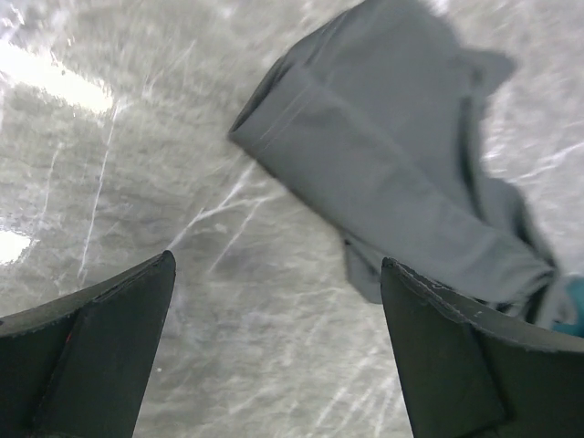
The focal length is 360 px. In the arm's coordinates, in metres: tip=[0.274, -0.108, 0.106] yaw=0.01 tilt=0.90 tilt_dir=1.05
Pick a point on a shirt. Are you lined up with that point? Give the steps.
Shirt: at (411, 182)
Spot straight below the gripper: (204, 230)
Error right in the picture ≈ 0.147 m
Error up in the picture ≈ 0.030 m
Picture right, in the arm's axes = (cos(yaw), sin(yaw)) = (cos(0.01), sin(0.01)) = (1.000, 0.010)
Picture up, in the arm's axes = (-sin(yaw), cos(yaw)) = (-0.010, 1.000)
Move = error right × picture right + error up × picture up = 0.147 × (1.000, 0.010) + 0.030 × (-0.010, 1.000) = (0.147, 0.031) m
New position = tip + move = (0.274, -0.108) + (0.147, 0.031) = (0.421, -0.077) m
Length of the move = √(0.147² + 0.031²) = 0.150 m
Lined up (within 0.02 m)? 0.150 ≥ 0.02, so no
